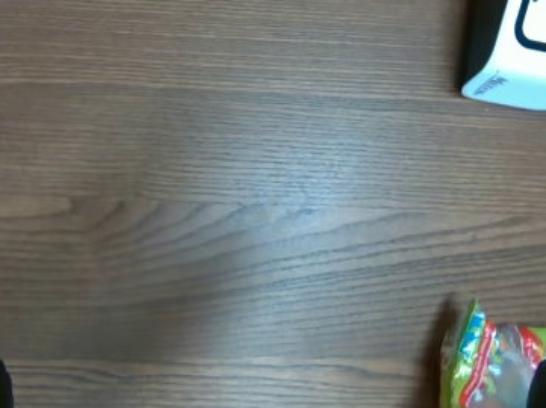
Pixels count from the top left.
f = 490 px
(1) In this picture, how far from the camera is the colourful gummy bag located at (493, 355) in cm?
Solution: 38.7
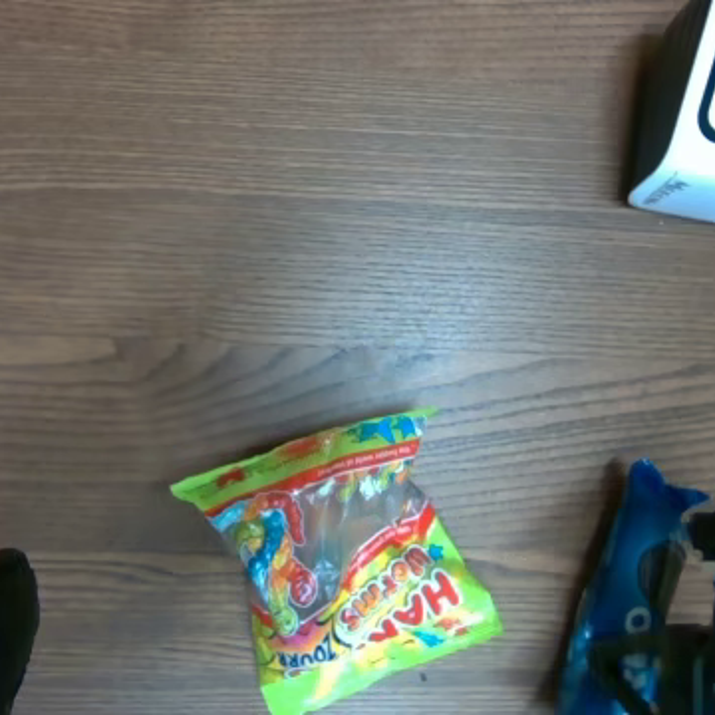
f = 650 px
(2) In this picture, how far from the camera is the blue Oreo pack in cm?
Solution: 37.0
